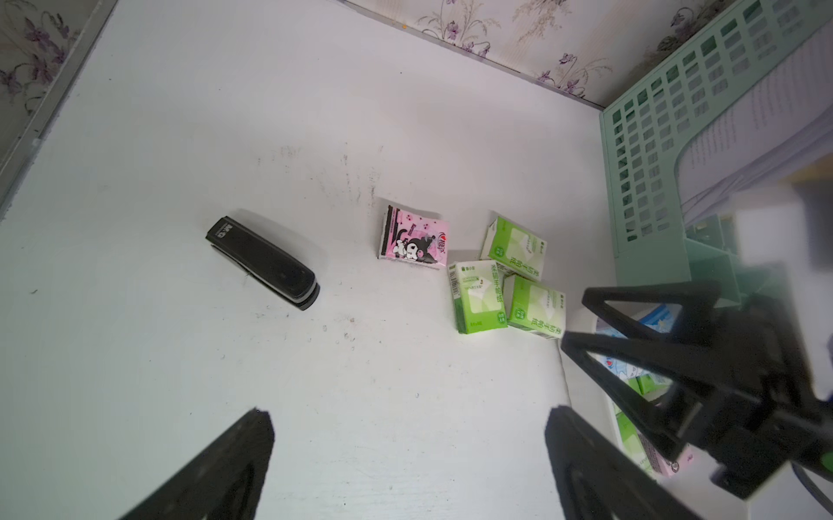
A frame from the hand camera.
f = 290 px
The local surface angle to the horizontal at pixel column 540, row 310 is 2 deg.
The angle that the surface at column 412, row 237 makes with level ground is 5 deg.
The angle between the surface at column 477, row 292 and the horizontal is 2 deg.
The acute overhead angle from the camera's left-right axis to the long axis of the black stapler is 32 deg.
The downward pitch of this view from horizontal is 66 deg.
